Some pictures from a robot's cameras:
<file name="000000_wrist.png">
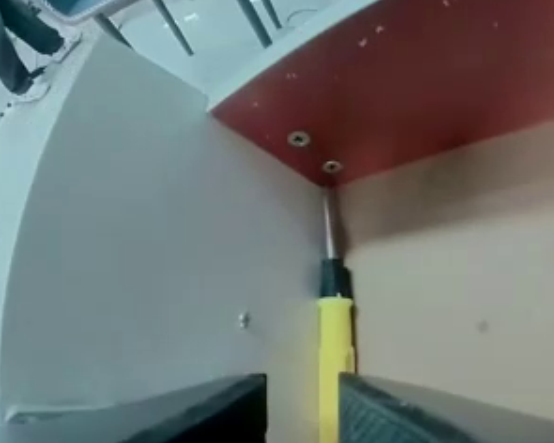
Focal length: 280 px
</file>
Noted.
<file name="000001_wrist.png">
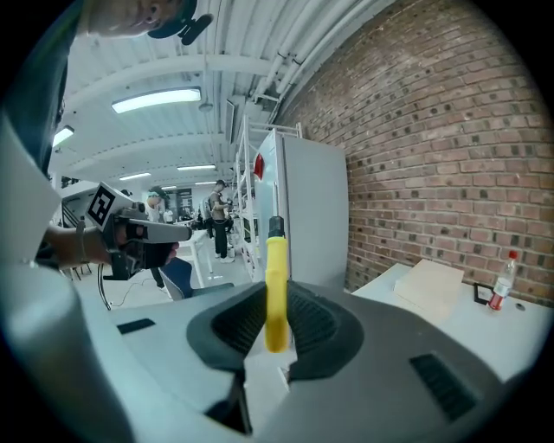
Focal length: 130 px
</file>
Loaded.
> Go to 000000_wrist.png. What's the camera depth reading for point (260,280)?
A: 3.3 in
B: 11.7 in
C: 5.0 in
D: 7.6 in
C
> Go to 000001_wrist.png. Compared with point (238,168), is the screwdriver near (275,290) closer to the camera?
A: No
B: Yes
B
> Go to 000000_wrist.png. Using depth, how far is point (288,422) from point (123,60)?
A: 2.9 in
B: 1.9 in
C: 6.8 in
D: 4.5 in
C
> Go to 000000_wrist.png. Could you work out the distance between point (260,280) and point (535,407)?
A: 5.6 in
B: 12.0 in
A
